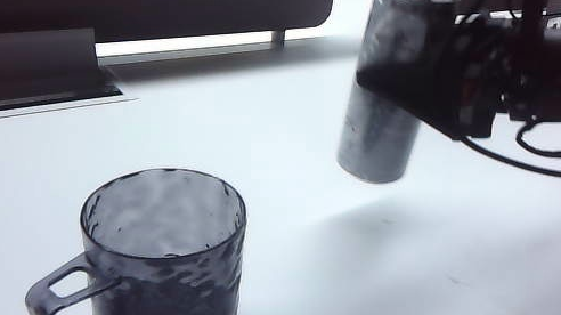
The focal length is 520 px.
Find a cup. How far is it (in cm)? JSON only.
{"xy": [161, 228], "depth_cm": 29.1}
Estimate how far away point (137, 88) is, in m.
0.625
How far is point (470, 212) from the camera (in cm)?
44.9
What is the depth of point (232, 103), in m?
0.613
